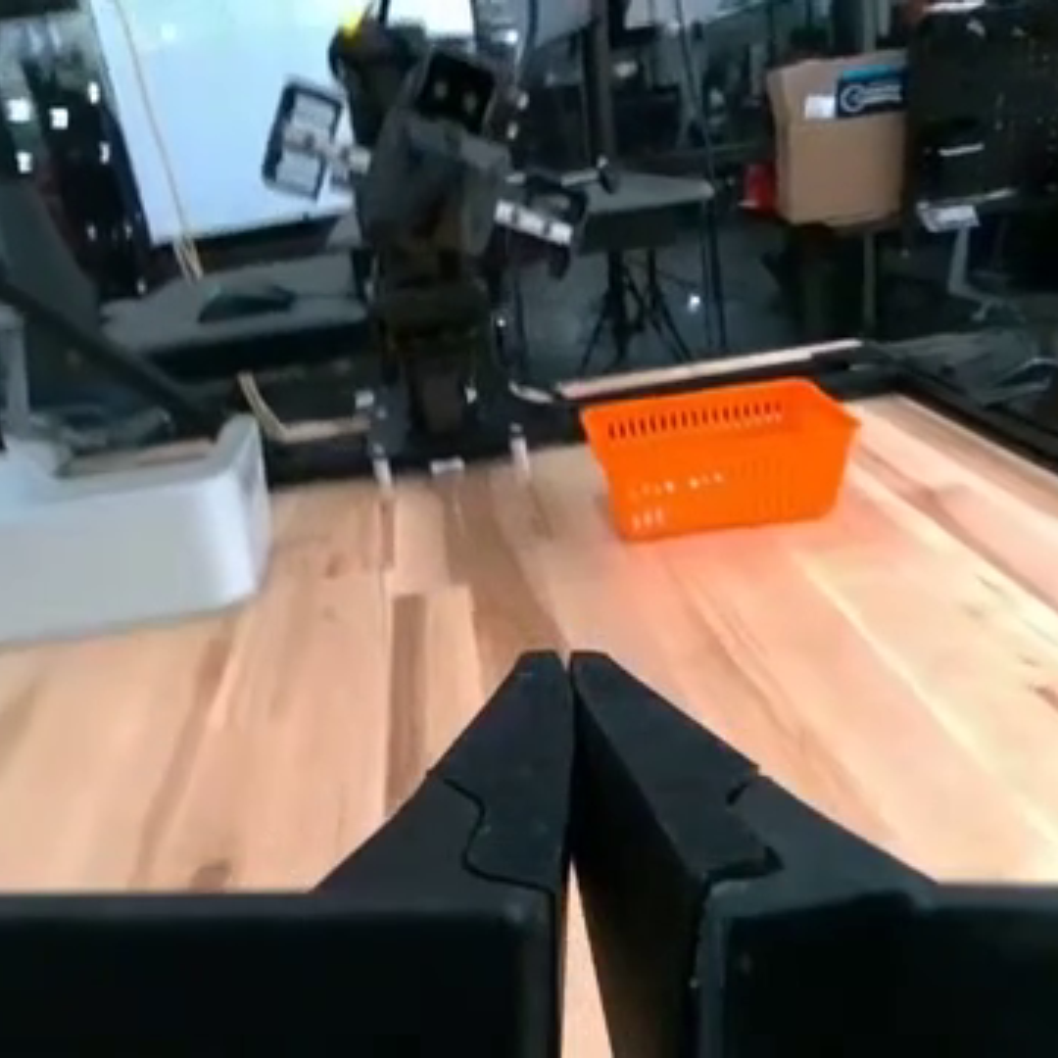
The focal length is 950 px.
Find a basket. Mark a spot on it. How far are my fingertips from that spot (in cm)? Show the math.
Where the fingertips would meet: at (577, 690), depth ~ 10.9 cm
Basket: at (718, 456), depth ~ 54.9 cm
Forward = object depth - fingertip depth = 54.9 - 10.9 = 44.0 cm
Right of the fingertips ~ 12.4 cm
Down from the fingertips ~ -6.0 cm
Distance = sqrt(forward**2 + right**2 + down**2) = sqrt(44.0**2 + 12.4**2 + (-6.0)**2) = 46.1 cm
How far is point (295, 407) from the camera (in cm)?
117.9
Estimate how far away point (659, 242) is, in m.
1.135
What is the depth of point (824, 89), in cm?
218.1
